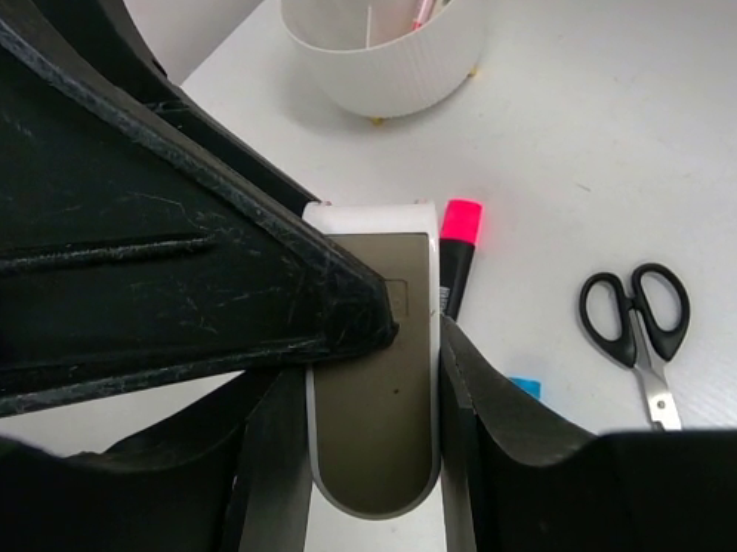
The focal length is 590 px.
The spot at pixel column 307, row 404 appears at a camera distance of 12.0 cm.
In this image, the depth of the spot at pixel column 270, row 151 is roughly 50.9 cm.
In camera coordinates, the spot at pixel column 582, row 178 has a depth of 40.4 cm.
The spot at pixel column 138, row 421 lies at roughly 44.1 cm from the camera.
Along the camera's viewing axis, the spot at pixel column 88, row 336 is 10.7 cm out.
The straight-line distance between the spot at pixel column 138, row 421 and the spot at pixel column 88, row 336 is 36.7 cm.
The direct distance between the spot at pixel column 582, row 178 and the spot at pixel column 307, row 404 works out to 34.1 cm.
